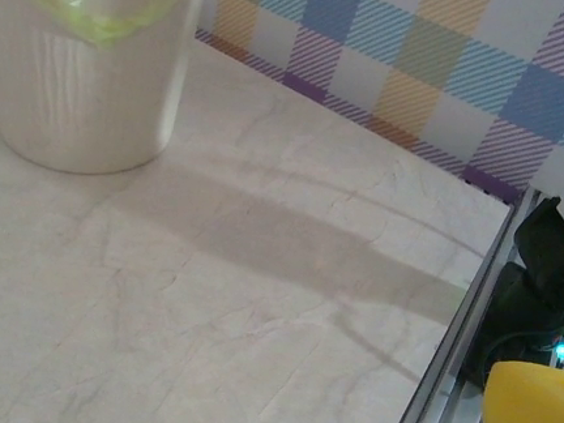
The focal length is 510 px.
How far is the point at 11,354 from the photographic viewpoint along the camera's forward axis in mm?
391

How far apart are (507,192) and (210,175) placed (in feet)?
1.585

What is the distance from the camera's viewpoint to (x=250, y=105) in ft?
2.575

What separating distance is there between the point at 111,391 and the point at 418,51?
66.4cm

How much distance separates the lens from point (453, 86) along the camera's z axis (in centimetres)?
80.7

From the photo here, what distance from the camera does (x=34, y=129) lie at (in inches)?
20.50

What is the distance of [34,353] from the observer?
0.398 metres

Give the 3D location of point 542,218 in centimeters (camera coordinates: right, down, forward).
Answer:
(23.9, 0.6, 50.2)

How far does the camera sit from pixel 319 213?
0.631 m

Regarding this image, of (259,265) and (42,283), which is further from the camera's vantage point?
(259,265)

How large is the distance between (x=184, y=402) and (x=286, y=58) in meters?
0.684

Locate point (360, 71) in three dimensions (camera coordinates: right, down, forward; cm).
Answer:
(13.0, -23.5, 87.0)

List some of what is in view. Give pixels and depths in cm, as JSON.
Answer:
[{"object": "bin", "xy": [93, 54], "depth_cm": 46.1}]

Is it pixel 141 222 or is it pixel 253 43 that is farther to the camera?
pixel 253 43

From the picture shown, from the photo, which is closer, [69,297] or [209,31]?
[69,297]

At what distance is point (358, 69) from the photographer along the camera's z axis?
871 millimetres

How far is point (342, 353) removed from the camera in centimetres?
48.7

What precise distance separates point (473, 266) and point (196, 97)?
1.457 ft
